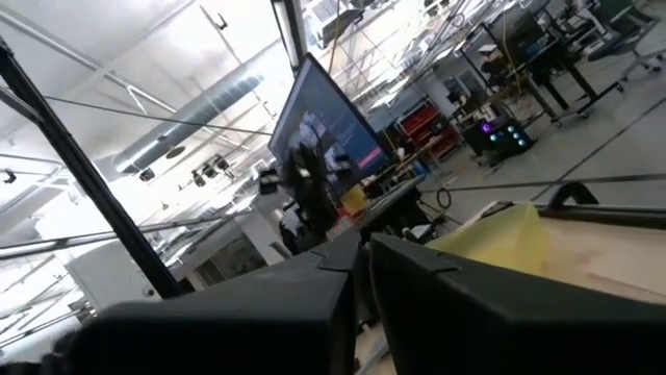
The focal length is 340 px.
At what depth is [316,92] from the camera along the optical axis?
1.160 m

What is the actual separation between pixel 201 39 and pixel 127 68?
72.9 cm

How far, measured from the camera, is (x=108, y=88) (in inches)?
121.41

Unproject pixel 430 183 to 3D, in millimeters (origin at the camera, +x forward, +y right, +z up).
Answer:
(4798, 1382, 75)

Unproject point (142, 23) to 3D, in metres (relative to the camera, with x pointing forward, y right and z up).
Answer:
(2.740, -1.564, 1.355)

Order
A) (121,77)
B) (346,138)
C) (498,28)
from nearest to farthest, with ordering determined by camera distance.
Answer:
(346,138), (121,77), (498,28)

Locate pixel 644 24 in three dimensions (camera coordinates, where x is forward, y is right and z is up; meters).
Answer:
(3.769, 3.496, 1.845)

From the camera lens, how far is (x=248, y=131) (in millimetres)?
4573

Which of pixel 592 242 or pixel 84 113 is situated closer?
pixel 592 242

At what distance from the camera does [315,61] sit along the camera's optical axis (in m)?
1.105

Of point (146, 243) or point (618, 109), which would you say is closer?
point (146, 243)

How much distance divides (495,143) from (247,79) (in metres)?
3.274

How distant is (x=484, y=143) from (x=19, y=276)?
593.4 cm

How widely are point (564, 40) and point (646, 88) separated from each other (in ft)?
3.281

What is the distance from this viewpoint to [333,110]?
3.761ft

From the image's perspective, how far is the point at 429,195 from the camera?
15.242ft

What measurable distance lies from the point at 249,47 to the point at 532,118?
376.7 cm

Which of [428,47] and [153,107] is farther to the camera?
[428,47]

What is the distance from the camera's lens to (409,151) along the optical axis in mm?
4763

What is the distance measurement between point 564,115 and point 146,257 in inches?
190.96

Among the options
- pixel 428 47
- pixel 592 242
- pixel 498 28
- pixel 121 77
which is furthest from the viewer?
pixel 428 47

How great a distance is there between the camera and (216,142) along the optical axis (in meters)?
4.643

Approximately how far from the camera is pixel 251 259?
4675mm
